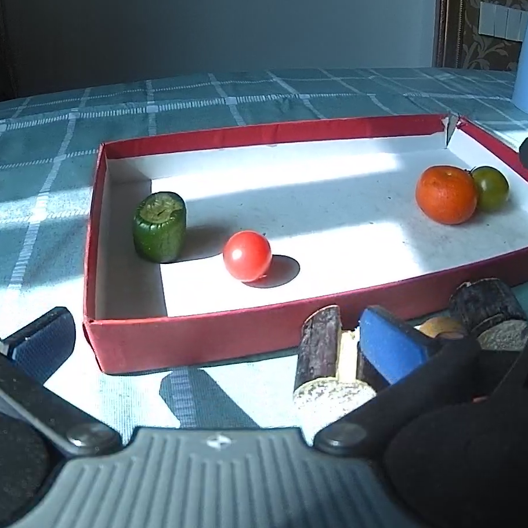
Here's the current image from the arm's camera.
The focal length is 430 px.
1. Suppose a pointer is wrongly resting on the green chunk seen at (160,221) instead of the green tomato seen at (492,187). To fix it, should it slide left or right in the picture?
Right.
2. If the left half of the photo were blacked out, could you still see the green chunk?
No.
3. From the middle of the image, which direction, right or left, should a sideways sweep go so that it meets the green tomato seen at (492,187) on its way to the border?
Right.
